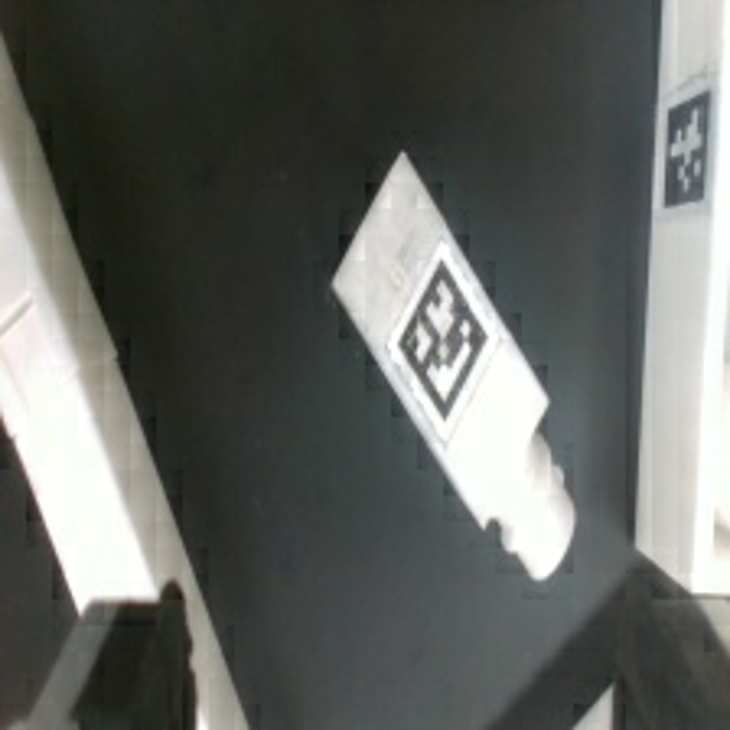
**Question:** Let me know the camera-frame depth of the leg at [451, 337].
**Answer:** 153 mm

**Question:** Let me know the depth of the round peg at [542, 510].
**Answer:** 163 mm

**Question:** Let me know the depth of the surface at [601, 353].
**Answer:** 190 mm

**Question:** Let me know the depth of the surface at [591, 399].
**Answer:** 189 mm

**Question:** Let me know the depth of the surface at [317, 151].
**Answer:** 176 mm

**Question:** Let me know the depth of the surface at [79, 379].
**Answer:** 144 mm

